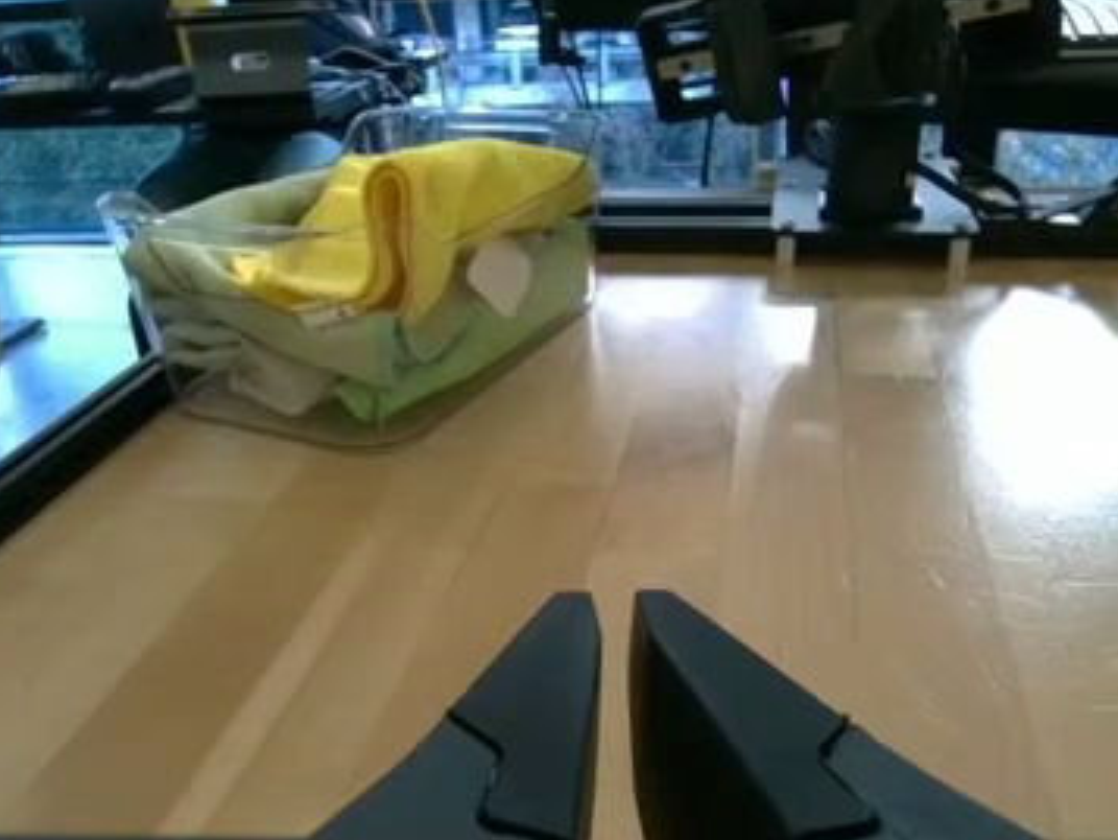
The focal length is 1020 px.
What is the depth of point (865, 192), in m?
0.643
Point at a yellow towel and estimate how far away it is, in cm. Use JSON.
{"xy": [424, 202], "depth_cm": 46.3}
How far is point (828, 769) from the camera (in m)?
0.067
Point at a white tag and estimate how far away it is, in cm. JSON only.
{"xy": [499, 267], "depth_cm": 51.5}
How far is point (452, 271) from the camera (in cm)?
48.1
